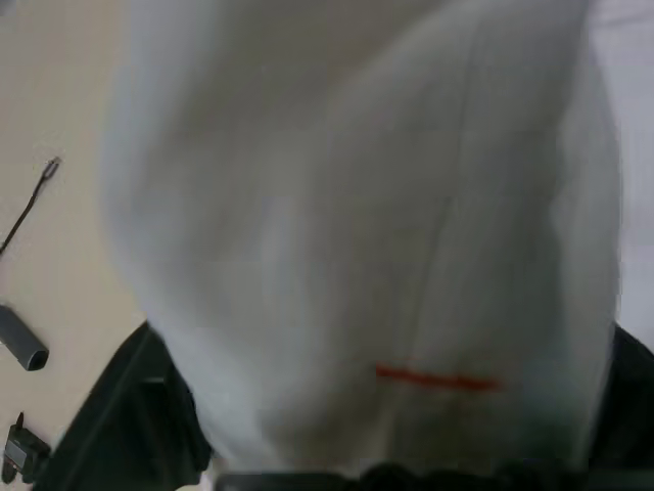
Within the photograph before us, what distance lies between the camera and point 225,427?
6.3 centimetres

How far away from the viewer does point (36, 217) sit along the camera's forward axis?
46.3cm

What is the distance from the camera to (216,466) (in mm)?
66

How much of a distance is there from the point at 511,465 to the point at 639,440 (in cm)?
1.9

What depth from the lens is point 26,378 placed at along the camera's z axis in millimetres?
425

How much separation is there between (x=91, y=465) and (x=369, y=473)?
4.0cm

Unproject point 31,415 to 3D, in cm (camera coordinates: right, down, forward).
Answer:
(-30.2, 17.3, 41.0)

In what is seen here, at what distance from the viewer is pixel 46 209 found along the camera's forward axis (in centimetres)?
45.4

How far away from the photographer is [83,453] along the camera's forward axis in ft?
0.19

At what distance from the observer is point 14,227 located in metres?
0.48

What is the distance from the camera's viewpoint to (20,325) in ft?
1.42

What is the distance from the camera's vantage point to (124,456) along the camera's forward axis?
0.214ft

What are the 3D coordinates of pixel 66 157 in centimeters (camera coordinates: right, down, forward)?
(-29.0, -10.1, 44.9)

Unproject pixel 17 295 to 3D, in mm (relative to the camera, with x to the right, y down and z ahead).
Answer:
(-353, 55, 458)
